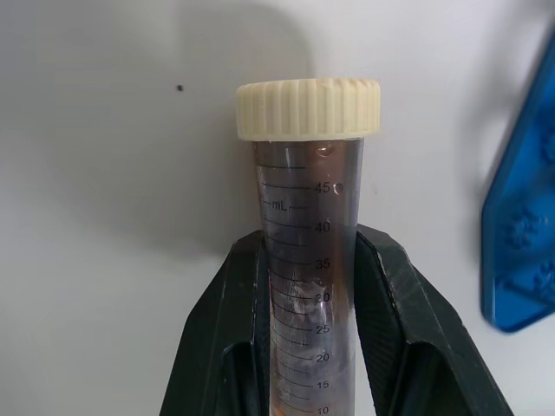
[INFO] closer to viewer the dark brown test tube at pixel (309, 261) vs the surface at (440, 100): the dark brown test tube at pixel (309, 261)
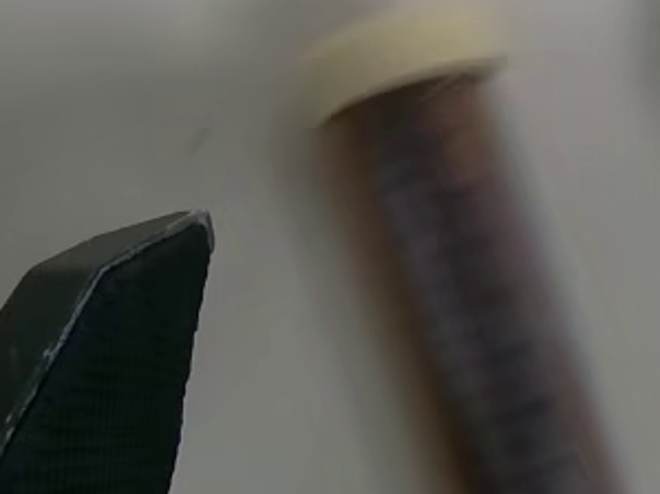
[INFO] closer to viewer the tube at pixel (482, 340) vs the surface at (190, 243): the surface at (190, 243)
